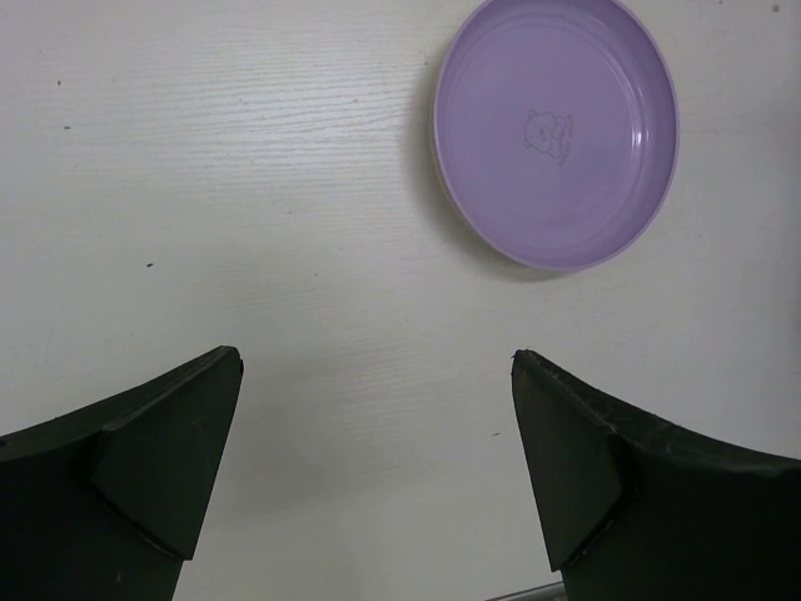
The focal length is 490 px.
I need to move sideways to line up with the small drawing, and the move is 12.3 centimeters right.
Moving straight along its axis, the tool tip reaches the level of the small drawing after 25.6 centimeters.
